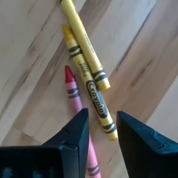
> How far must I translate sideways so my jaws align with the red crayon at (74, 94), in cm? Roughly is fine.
2 cm left
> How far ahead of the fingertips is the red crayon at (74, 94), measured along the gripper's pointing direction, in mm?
14 mm
